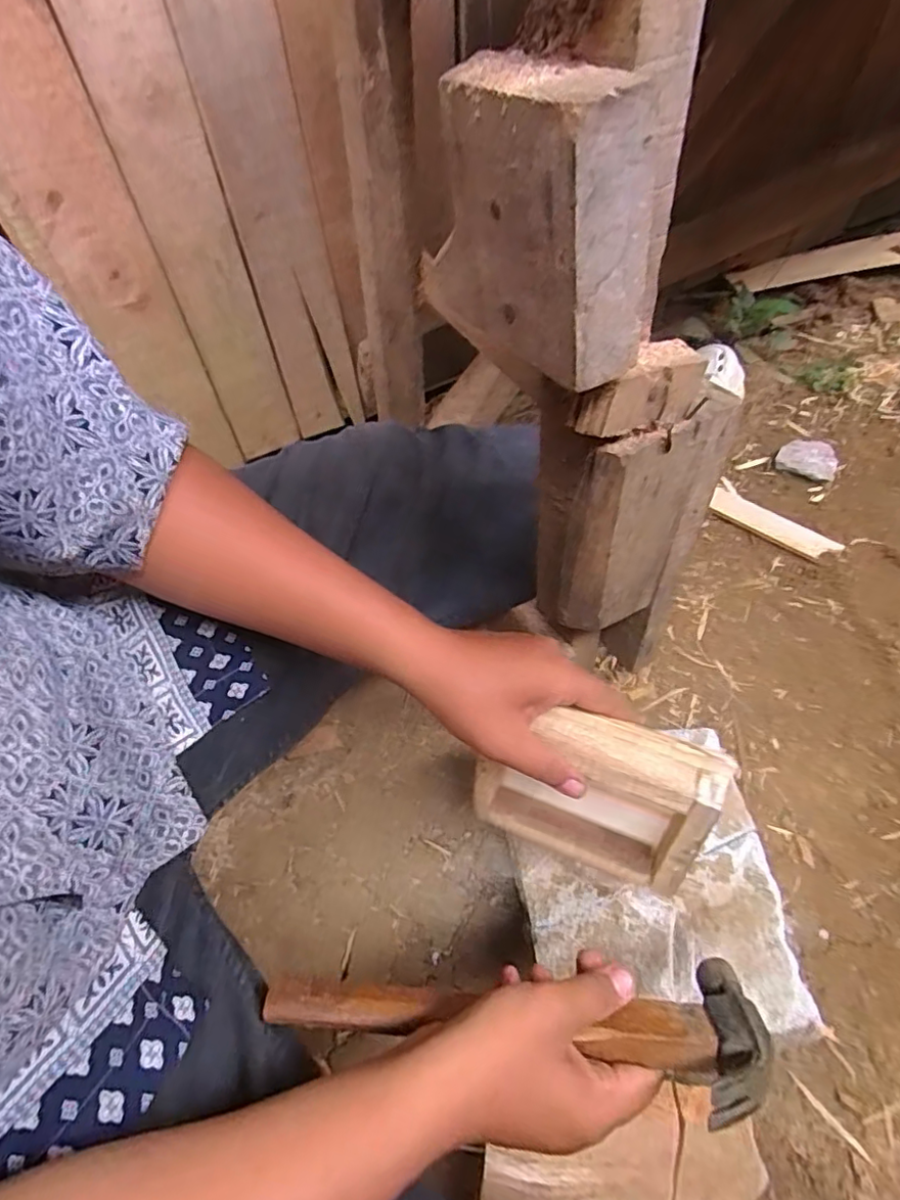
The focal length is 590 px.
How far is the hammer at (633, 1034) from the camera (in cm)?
33.6
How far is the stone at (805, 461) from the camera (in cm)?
81.0
